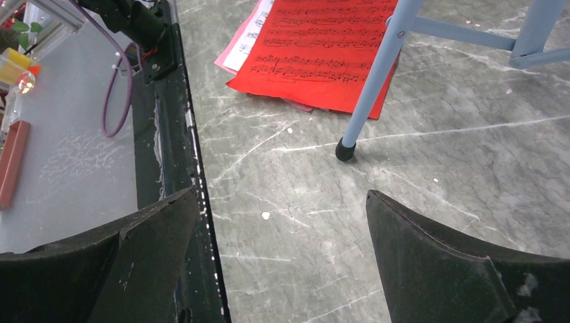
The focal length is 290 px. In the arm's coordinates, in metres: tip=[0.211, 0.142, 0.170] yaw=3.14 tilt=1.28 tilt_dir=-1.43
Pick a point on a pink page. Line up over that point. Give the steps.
Pink page: at (218, 62)
Going straight down, the gripper lands at: (354, 235)
Gap right in the picture ≈ -0.194 m
Gap up in the picture ≈ 0.278 m
Picture right, in the arm's axes = (cos(yaw), sin(yaw)) = (cos(3.14), sin(3.14)) = (-1.000, 0.002)
Picture up, in the arm's axes = (-sin(yaw), cos(yaw)) = (-0.002, -1.000)
Move = gap right × picture right + gap up × picture up = -0.194 × (-1.000, 0.002) + 0.278 × (-0.002, -1.000) = (0.193, -0.278) m
New position = tip + move = (0.211, 0.142) + (0.193, -0.278) = (0.404, -0.136) m
Length of the move = √(0.193² + (-0.278)²) = 0.338 m
Lined up already (within 0.02 m)? 0.338 ≥ 0.02, so no
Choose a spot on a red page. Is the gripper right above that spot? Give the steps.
Red page: at (309, 60)
Going straight down, the gripper lands at: (354, 235)
Gap right in the picture ≈ -0.038 m
Gap up in the picture ≈ 0.222 m
Picture right, in the arm's axes = (cos(yaw), sin(yaw)) = (cos(3.14), sin(3.14)) = (-1.000, 0.002)
Picture up, in the arm's axes = (-sin(yaw), cos(yaw)) = (-0.002, -1.000)
Move = gap right × picture right + gap up × picture up = -0.038 × (-1.000, 0.002) + 0.222 × (-0.002, -1.000) = (0.038, -0.222) m
New position = tip + move = (0.211, 0.142) + (0.038, -0.222) = (0.249, -0.080) m
Length of the move = √(0.038² + (-0.222)²) = 0.225 m
Lined up (within 0.02 m)? 0.225 ≥ 0.02, so no
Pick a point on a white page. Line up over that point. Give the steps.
White page: at (238, 54)
Going straight down, the gripper lands at: (354, 235)
Gap right in the picture ≈ -0.155 m
Gap up in the picture ≈ 0.277 m
Picture right, in the arm's axes = (cos(yaw), sin(yaw)) = (cos(3.14), sin(3.14)) = (-1.000, 0.002)
Picture up, in the arm's axes = (-sin(yaw), cos(yaw)) = (-0.002, -1.000)
Move = gap right × picture right + gap up × picture up = -0.155 × (-1.000, 0.002) + 0.277 × (-0.002, -1.000) = (0.154, -0.277) m
New position = tip + move = (0.211, 0.142) + (0.154, -0.277) = (0.365, -0.135) m
Length of the move = √(0.154² + (-0.277)²) = 0.317 m
Lined up already (within 0.02 m)? 0.317 ≥ 0.02, so no
